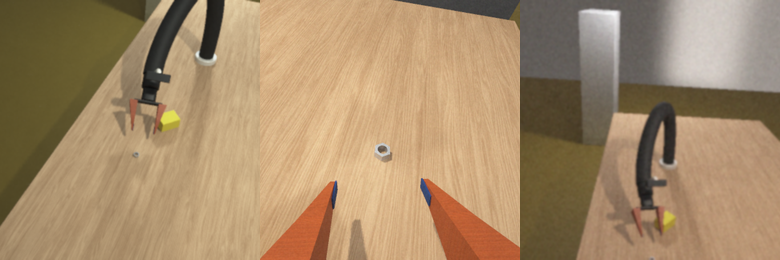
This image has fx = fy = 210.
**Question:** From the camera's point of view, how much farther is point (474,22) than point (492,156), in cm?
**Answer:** About 24.4 cm.

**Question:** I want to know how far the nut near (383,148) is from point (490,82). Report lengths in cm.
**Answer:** About 22.4 cm.

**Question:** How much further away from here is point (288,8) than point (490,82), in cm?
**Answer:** About 6.9 cm.

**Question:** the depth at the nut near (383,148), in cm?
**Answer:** About 22.8 cm.

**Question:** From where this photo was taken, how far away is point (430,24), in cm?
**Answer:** About 45.8 cm.

